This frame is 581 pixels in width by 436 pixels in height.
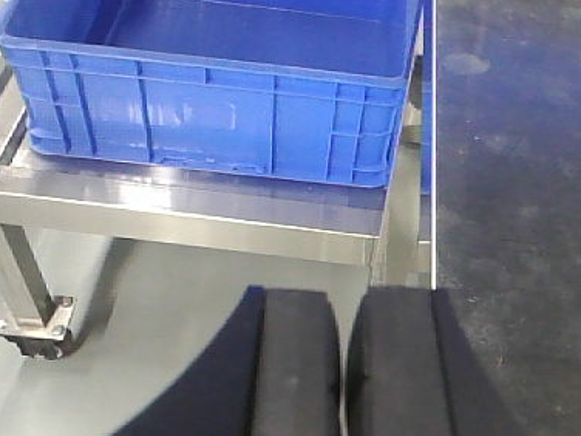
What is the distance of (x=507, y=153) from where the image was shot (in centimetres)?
36.8

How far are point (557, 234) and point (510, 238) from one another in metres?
0.022

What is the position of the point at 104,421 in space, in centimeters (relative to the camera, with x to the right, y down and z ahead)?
(-25.5, 27.9, 108.9)

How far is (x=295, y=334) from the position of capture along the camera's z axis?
103 millimetres

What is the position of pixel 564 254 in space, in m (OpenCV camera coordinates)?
(0.121, 0.016, 0.335)

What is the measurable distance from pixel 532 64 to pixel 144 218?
516mm

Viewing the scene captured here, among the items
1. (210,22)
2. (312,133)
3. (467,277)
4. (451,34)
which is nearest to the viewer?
(467,277)

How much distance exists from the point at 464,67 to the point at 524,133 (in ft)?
0.177

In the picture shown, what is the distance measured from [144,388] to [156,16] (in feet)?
1.715

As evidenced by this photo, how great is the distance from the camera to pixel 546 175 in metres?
0.360

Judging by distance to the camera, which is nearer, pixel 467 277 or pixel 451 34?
pixel 467 277

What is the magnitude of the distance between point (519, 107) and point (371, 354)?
31.9 centimetres

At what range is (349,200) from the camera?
33.06 inches

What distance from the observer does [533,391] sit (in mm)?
300

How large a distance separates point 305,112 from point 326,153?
0.207 feet

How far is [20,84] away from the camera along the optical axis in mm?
795

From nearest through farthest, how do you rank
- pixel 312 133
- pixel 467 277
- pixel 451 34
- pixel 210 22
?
pixel 467 277
pixel 451 34
pixel 312 133
pixel 210 22

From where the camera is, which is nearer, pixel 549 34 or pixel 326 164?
pixel 549 34

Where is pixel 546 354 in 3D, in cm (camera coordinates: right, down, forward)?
(10.4, 5.5, 31.0)

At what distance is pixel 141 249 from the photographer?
1.263m

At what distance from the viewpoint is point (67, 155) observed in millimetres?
861

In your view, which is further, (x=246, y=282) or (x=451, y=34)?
(x=246, y=282)

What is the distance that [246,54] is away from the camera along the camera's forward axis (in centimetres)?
98.6
